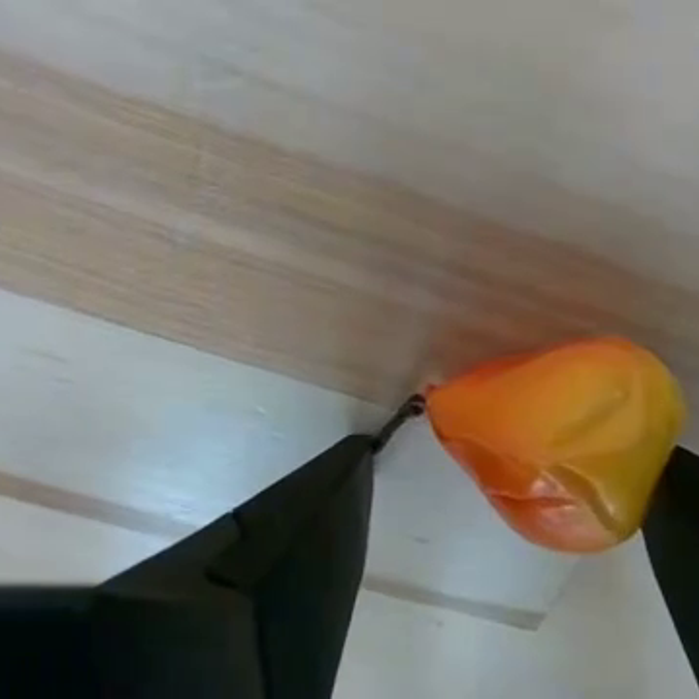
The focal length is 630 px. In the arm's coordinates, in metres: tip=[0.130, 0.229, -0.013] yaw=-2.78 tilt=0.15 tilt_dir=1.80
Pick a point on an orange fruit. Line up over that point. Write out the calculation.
Orange fruit: pixel (562, 443)
Going straight down, the gripper lands at: (507, 458)
Gap right in the image ≈ 0.005 m
Gap up in the image ≈ 0.016 m
Image right, in the arm's axes = (cos(yaw), sin(yaw)) = (cos(-2.78), sin(-2.78)) = (-0.935, -0.354)
Image up, in the arm's axes = (-sin(yaw), cos(yaw)) = (0.354, -0.935)
Move = gap right · image right + gap up · image up = 0.005 · (-0.935, -0.354) + 0.016 · (0.354, -0.935) = (0.001, -0.017) m
Goal = tip + move = (0.130, 0.229) + (0.001, -0.017) = (0.131, 0.212) m
Length of the move = √(0.001² + (-0.017)²) = 0.017 m
Already lined up (within 0.02 m)? 0.017 < 0.02, so yes
